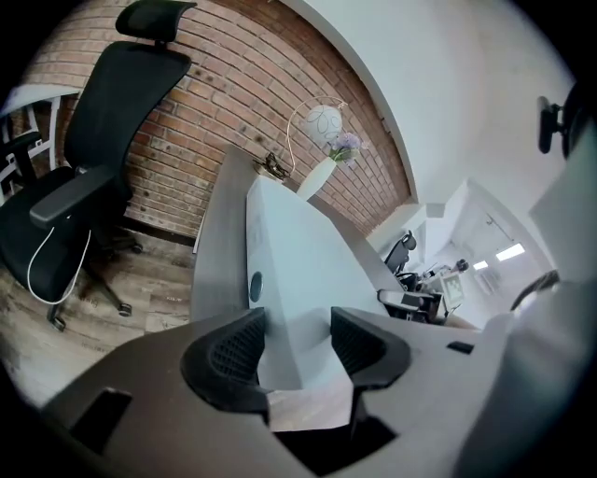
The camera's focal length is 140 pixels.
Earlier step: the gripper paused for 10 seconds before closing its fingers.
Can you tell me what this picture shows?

A fisheye view from a gripper shows its two black fingers at a pale box-like object, with a dark surface holding a vase of purple flowers and a round white lamp, a brick wall, and a black office chair.

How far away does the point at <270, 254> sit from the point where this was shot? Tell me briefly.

4.6 in from the camera.

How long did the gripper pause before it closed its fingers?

10 seconds

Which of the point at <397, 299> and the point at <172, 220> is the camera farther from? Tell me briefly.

The point at <172, 220> is the farther one.

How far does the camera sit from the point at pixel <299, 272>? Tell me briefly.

Its depth is about 4.7 in.

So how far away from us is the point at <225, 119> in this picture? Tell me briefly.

19.2 in from the camera.

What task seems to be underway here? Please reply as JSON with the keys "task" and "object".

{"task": "gripping or handling an object with a two-fingered gripper", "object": "pale box-like object"}

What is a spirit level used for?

It is used to check whether a surface is perfectly horizontal or vertical.

